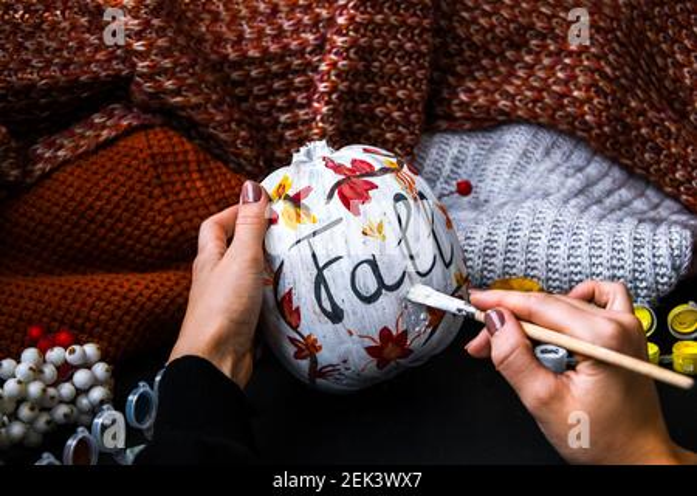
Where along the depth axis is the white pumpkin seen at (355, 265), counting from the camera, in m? 0.857
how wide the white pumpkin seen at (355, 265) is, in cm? 12.7
